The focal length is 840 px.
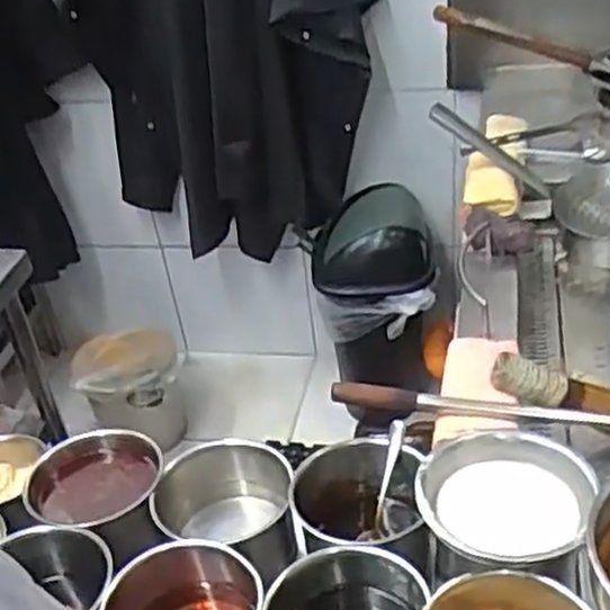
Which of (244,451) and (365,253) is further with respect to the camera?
(365,253)

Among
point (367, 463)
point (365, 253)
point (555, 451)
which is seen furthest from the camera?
point (365, 253)

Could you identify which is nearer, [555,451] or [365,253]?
[555,451]

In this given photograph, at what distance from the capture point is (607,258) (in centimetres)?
145.0

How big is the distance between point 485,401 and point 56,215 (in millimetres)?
1243

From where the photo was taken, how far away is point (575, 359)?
1263 millimetres

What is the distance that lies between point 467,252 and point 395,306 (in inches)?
22.54

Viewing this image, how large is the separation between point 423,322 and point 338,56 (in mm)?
602

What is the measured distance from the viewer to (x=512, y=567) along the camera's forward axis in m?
0.714

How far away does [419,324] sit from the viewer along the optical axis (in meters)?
1.983

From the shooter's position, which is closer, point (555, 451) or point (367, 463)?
point (555, 451)

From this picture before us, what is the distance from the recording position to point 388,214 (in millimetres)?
2037

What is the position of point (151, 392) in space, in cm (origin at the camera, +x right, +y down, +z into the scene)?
(-37.0, 21.5, 202.0)

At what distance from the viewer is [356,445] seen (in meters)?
0.924

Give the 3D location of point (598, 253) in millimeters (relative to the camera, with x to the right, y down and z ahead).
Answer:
(502, -82, 1452)

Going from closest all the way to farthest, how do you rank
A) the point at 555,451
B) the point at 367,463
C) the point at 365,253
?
1. the point at 555,451
2. the point at 367,463
3. the point at 365,253

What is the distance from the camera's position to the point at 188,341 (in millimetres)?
2471

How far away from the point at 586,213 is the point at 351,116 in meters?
0.561

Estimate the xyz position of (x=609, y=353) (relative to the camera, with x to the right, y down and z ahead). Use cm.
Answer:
(45.4, 7.5, 124.1)

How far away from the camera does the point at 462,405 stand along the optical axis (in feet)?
3.358

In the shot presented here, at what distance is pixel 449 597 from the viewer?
74.3 centimetres

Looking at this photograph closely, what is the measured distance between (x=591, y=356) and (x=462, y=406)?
336mm

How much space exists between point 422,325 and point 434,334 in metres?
0.036
